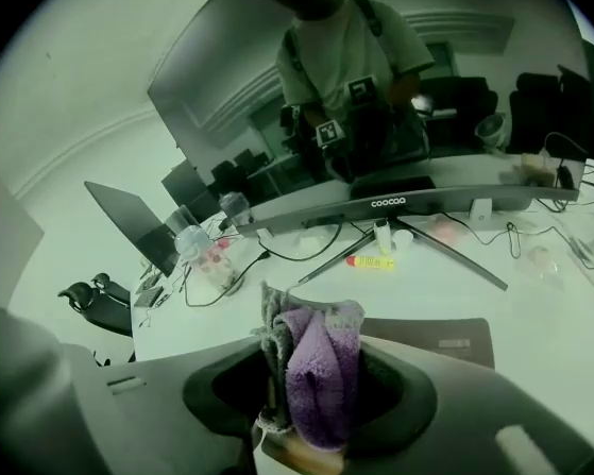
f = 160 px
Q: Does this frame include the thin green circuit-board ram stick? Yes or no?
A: No.
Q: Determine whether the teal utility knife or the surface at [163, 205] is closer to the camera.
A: Teal utility knife not found.
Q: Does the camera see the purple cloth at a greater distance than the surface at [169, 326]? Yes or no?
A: No.
